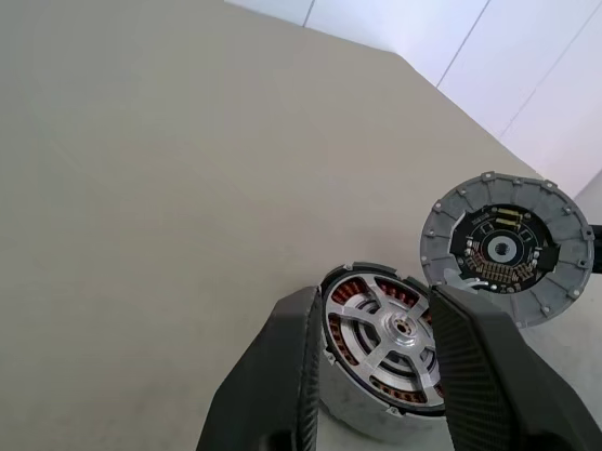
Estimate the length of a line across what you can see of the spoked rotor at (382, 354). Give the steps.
Actual size ~ 8.3 cm
Edges: (382, 266), (382, 440)
Size in pixels = 440 - 266 = 174 px
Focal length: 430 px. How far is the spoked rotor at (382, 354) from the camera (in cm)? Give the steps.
Depth = focal length * actual size / size in pixels = 430 * 8.3 / 174 = 20.5 cm
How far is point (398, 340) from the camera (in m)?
0.202
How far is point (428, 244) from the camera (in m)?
0.239
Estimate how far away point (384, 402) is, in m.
0.179
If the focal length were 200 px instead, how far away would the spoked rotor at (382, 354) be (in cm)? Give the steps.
Depth = focal length * actual size / size in pixels = 200 * 8.3 / 174 = 9.5 cm
